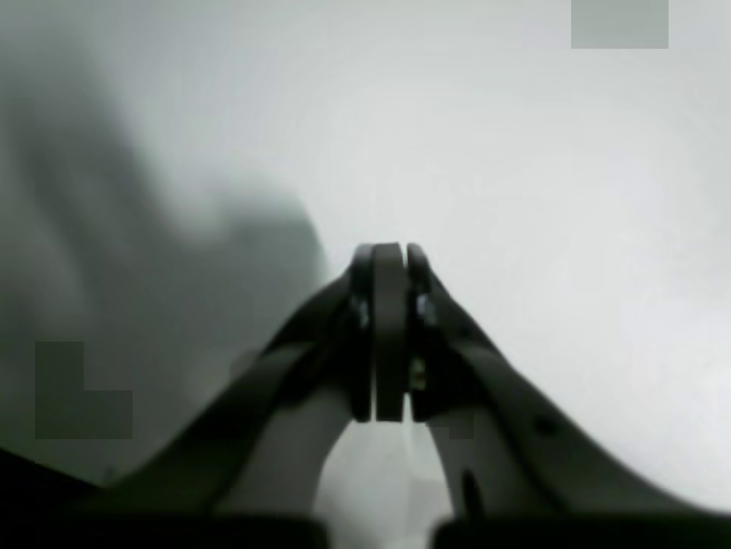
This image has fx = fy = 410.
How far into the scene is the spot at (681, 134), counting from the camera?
15.5 centimetres
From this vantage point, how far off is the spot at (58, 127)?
21.1 centimetres
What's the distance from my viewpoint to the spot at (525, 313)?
16.9 centimetres
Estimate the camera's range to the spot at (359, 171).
19.2 centimetres
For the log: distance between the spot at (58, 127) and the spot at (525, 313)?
23.9 centimetres
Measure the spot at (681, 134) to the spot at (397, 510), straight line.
19.6 centimetres
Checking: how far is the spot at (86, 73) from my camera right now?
20.8 centimetres
